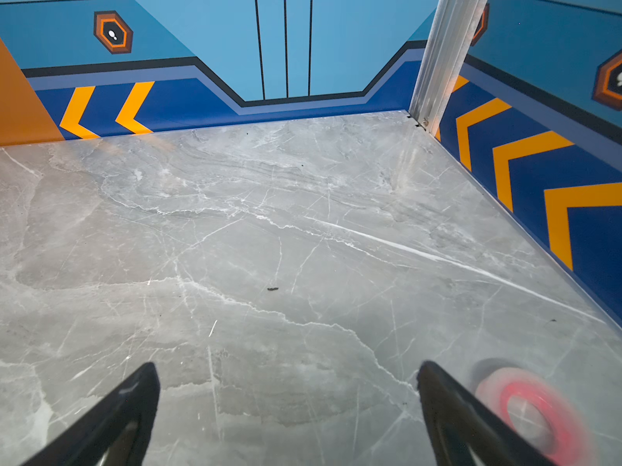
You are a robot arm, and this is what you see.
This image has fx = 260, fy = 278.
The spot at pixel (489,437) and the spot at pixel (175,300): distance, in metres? About 0.198 metres.
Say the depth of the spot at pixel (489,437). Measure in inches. Depth: 2.7 inches.
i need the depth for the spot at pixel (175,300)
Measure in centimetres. 19.8 centimetres, roughly.
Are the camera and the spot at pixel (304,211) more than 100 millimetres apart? yep
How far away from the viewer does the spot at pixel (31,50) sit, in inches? It's roughly 12.2 inches from the lens.
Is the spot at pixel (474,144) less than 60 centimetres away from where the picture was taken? yep
